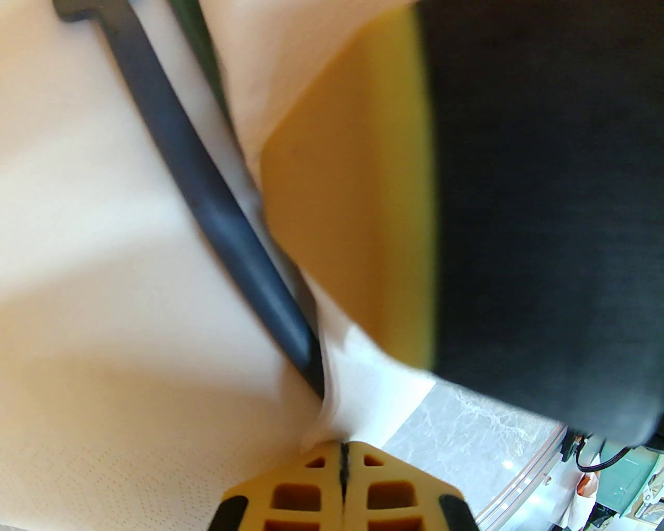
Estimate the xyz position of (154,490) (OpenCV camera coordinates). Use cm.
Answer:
(-4.5, 5.4, 6.5)

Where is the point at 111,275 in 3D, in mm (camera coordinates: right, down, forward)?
(-43, -1, 57)

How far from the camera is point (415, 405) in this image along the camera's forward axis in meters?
0.106

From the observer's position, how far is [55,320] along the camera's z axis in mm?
51

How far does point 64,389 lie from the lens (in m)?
0.053

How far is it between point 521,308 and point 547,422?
24.0 cm

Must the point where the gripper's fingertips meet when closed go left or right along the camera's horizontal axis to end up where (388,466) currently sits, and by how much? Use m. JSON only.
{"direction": "right", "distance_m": 0.018}

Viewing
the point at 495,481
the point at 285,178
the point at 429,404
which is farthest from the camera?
the point at 495,481

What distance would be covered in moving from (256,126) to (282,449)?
3.06 inches

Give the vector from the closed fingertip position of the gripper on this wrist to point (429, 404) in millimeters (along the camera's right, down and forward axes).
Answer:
(38, -1, 21)

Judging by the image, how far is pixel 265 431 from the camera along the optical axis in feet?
0.262

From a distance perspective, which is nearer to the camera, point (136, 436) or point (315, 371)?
point (136, 436)

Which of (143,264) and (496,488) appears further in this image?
(496,488)

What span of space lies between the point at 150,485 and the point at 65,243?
60 millimetres

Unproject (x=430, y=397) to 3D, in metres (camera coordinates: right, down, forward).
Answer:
(0.033, 0.041, 0.112)

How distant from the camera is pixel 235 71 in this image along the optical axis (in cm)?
5.5

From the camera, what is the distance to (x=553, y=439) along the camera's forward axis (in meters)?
0.224

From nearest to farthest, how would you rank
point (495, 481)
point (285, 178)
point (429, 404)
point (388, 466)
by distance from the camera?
point (285, 178), point (388, 466), point (429, 404), point (495, 481)

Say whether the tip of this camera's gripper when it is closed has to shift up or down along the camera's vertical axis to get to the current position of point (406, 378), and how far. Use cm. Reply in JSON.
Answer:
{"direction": "up", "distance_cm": 1.7}

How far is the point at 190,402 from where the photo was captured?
0.069 meters

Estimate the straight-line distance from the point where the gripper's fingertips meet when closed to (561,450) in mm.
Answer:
307

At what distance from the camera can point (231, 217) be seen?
6.5 centimetres

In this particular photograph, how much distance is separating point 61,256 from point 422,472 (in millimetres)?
90

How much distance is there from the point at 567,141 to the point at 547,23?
0.011 m

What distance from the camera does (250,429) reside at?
0.078 m

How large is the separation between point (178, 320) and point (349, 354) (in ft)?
0.128

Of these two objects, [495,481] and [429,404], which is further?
[495,481]
